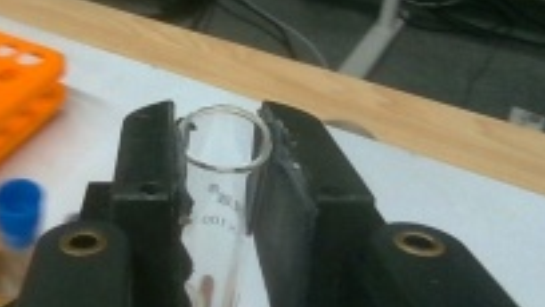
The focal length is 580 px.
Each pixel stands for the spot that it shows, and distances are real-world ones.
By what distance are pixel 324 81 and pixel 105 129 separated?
194 mm

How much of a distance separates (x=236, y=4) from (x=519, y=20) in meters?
0.873

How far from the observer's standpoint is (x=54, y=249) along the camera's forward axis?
0.066m

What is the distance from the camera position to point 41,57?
0.365m

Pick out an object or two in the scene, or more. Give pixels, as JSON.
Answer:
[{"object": "glass tube", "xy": [209, 244]}]

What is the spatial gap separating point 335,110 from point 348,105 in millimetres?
15

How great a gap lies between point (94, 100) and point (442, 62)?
4.758 feet

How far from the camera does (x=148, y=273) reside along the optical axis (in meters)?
0.077

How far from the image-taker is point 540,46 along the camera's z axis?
183.5 cm

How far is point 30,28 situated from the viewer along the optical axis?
49.0 cm

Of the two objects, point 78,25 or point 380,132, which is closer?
point 380,132

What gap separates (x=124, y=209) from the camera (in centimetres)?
7.4

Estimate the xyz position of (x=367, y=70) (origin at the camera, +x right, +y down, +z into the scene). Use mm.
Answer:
(243, -222, 1612)

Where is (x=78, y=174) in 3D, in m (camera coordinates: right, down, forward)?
(-0.121, 0.014, 0.351)

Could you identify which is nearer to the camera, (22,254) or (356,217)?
(356,217)

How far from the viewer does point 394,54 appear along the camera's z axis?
1.726m

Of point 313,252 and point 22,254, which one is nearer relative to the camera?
point 313,252

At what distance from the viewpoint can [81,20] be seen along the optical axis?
1.762 ft
